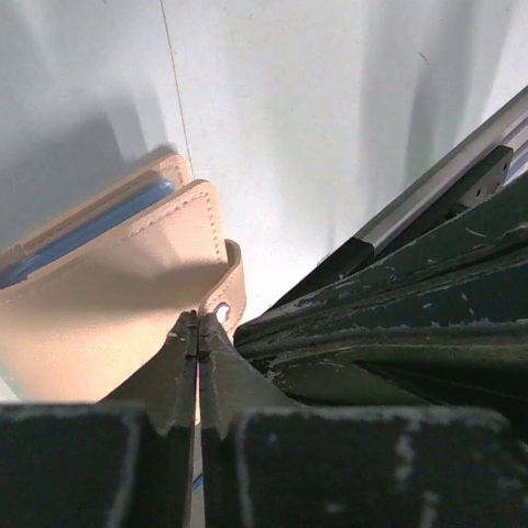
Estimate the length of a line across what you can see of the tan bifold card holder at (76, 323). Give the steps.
Real size: about 7.3 cm
Edges: (1, 359), (222, 229)
Apparent size = sqrt((222 - 1)^2 + (359 - 229)^2) = 256 px
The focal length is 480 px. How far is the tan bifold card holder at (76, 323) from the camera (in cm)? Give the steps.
Distance from the camera = focal length * real size / apparent size = 480 * 7.3 / 256 = 13.7 cm
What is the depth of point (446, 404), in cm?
9.9
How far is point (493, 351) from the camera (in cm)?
9.0
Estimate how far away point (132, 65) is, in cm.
13.0
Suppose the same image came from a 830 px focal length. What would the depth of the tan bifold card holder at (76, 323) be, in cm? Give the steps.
Distance from the camera = focal length * real size / apparent size = 830 * 7.3 / 256 = 23.7 cm
